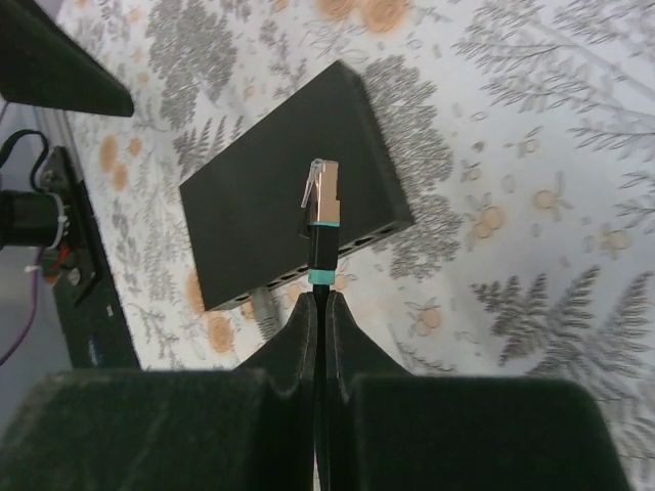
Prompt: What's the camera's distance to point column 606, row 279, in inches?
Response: around 6.6 inches

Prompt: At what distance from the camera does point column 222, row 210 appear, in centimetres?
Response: around 27.5 centimetres

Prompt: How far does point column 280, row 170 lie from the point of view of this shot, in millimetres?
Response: around 246 millimetres

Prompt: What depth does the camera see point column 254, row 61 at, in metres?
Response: around 0.300 metres

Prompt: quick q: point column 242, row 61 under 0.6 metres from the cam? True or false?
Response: true

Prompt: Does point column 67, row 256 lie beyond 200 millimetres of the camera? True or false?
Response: true

